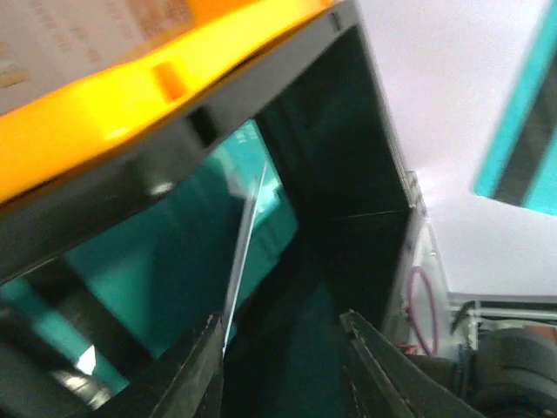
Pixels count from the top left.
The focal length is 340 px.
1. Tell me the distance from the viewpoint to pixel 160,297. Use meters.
0.14 m
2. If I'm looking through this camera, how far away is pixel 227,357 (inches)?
6 in
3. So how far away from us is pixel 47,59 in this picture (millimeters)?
108 mm
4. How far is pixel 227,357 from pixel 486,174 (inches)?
5 in
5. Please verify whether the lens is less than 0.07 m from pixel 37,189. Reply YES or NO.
YES
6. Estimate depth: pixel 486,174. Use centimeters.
10 cm
